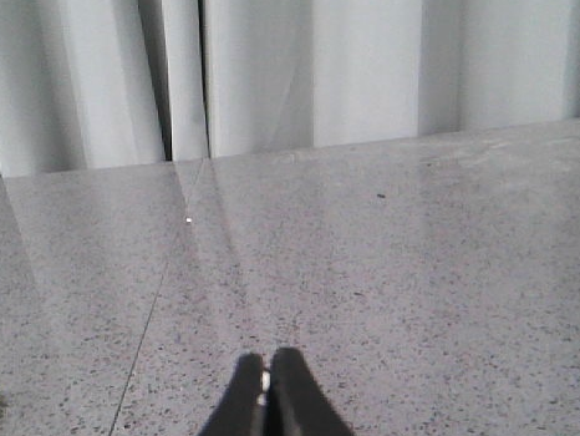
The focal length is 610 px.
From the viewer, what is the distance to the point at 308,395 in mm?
93

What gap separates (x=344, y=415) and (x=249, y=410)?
7.26 inches

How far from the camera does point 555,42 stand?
2.217 ft

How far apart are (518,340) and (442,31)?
45.5cm

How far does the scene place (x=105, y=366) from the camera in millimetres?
311

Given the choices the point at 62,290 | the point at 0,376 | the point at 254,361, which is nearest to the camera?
the point at 254,361

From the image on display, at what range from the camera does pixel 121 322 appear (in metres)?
0.354

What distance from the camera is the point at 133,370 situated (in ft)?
1.002

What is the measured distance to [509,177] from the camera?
1.768 ft

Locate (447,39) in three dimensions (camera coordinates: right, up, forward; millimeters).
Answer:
(170, 193, 680)

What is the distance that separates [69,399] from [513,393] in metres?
0.202

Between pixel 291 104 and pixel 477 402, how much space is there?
500mm

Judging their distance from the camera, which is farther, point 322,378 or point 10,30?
point 10,30

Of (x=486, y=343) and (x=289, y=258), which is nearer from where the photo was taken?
(x=486, y=343)

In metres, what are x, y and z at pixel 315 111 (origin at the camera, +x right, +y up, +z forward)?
(0.030, 0.124, 0.721)

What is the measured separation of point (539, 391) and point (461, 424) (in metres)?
0.042

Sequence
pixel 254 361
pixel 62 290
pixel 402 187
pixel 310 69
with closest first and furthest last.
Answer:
pixel 254 361, pixel 62 290, pixel 402 187, pixel 310 69

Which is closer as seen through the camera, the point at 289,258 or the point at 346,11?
the point at 289,258

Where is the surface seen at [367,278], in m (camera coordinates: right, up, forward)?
(0.048, -0.037, 0.379)

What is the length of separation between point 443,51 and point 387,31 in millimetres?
68

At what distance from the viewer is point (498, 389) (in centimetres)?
27.0

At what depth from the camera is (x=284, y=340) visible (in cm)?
32.1

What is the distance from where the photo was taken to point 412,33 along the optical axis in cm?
66.2
